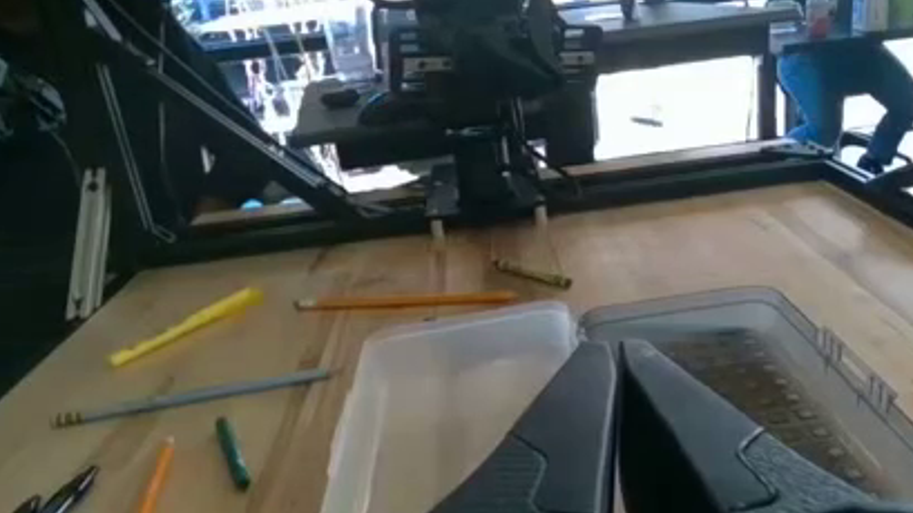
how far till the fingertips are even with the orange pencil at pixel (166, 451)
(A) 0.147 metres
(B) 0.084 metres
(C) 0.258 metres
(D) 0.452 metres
C

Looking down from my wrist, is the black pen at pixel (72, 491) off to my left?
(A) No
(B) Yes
B

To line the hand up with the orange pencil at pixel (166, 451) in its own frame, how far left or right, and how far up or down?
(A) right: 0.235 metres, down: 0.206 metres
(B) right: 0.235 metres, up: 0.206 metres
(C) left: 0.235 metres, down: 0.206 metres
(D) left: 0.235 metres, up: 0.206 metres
C

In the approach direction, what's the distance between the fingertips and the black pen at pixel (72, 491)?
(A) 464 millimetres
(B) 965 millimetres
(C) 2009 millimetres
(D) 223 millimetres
D

